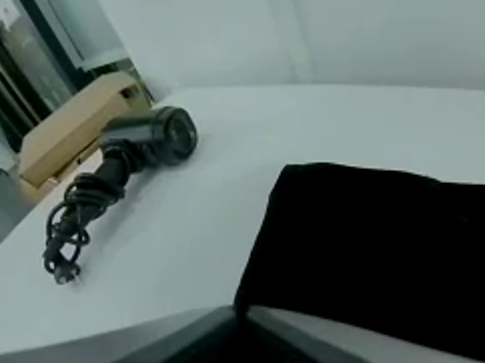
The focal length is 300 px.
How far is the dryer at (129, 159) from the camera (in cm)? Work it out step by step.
Real size ≈ 21.8 cm
Endpoints: (44, 251), (179, 107)
Apparent size = √((179 − 44)² + (251 − 107)²) = 197 px
Depth = focal length × real size / apparent size = 300 × 21.8 / 197 = 33.2 cm
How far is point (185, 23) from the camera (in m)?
0.500
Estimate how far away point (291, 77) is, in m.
0.481
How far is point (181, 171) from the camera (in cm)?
36.5
